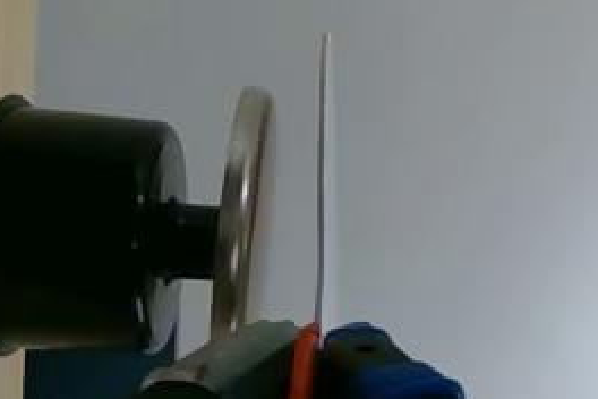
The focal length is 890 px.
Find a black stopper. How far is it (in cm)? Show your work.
Location: (80, 236)
Opposite edges: (87, 114), (87, 345)
Span in pixels = 345 - 114 = 231 px
Physical span ≈ 3.4 cm
Distance = focal length × physical span / span in pixels = 890 × 3.4 / 231 = 13.1 cm
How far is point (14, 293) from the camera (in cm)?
12.4
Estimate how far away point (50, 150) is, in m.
0.12
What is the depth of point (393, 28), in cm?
110.9
